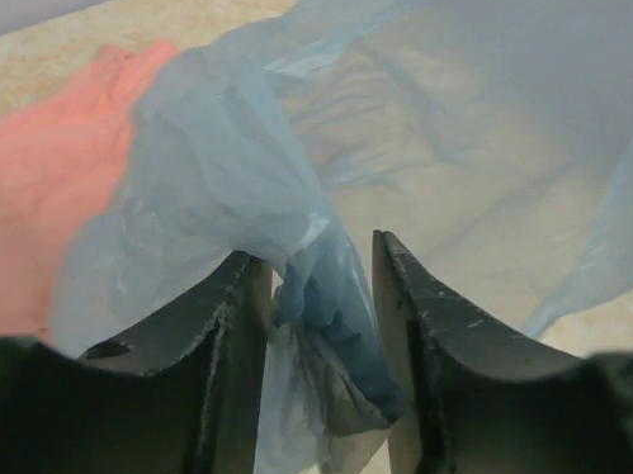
Query: What left-right shift would put the TCP in line with the salmon-pink cloth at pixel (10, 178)? Write numbers in words.
Result: twenty-eight centimetres to the left
Query: tcp to the salmon-pink cloth along the approach axis, how far
Write numbers in words.
Result: twenty-three centimetres
